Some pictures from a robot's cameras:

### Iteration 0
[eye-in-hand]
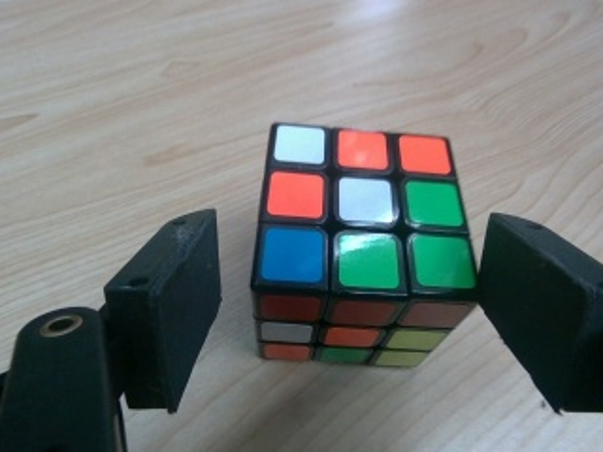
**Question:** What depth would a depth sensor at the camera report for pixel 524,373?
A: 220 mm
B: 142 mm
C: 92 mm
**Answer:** B

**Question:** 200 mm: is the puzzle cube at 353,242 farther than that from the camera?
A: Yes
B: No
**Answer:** B


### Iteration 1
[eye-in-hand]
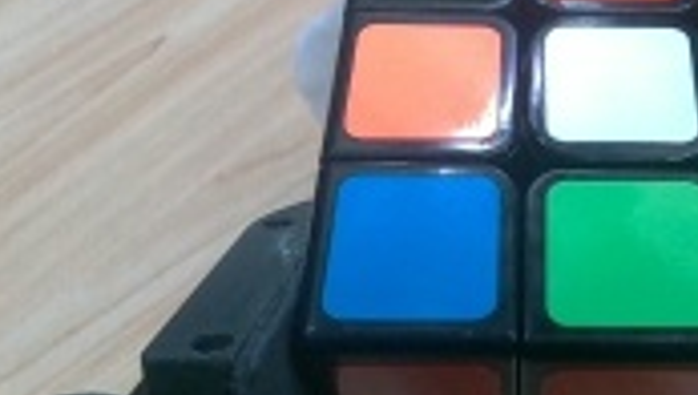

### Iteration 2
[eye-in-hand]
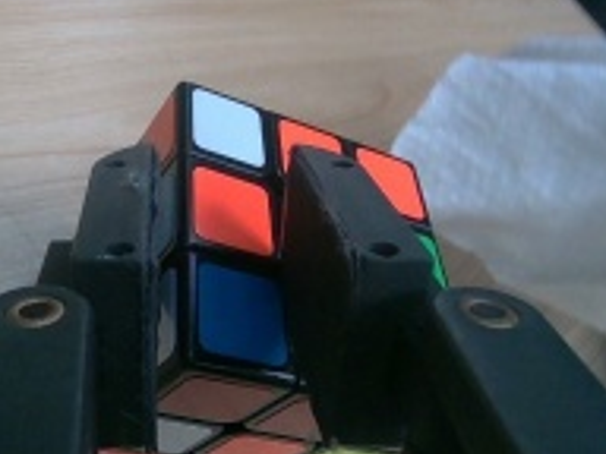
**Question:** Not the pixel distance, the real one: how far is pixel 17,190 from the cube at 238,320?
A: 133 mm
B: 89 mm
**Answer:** B

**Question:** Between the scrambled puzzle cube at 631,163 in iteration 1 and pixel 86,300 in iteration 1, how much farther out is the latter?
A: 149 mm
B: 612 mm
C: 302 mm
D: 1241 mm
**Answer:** A

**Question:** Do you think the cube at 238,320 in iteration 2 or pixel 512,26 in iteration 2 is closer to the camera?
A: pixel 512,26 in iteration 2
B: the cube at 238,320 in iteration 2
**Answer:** B

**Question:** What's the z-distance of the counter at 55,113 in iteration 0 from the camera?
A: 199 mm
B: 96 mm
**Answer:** A

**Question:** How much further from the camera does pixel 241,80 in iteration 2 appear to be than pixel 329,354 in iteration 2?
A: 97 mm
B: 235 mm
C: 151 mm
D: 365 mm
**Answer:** C

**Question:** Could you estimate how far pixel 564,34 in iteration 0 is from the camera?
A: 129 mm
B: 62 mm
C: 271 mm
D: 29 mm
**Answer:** C

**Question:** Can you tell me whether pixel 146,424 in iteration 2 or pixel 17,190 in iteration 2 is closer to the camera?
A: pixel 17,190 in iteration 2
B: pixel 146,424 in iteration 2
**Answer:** B

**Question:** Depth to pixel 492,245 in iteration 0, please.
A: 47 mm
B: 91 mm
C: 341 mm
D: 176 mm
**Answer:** B

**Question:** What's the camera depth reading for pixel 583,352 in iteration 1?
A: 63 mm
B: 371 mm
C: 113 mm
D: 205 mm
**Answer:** A

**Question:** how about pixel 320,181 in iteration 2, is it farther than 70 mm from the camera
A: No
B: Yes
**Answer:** B

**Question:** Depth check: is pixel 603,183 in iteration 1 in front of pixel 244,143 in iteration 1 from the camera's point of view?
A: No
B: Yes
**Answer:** B

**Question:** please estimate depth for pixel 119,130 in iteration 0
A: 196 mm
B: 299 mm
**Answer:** A

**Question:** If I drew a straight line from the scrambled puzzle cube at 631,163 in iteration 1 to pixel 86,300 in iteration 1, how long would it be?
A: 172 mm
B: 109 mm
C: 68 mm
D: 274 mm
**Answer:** A

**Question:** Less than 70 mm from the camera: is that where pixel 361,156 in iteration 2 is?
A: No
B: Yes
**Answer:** A

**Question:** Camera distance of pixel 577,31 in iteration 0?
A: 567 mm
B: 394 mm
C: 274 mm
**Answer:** C

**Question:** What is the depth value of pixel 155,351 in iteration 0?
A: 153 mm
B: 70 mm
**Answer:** B

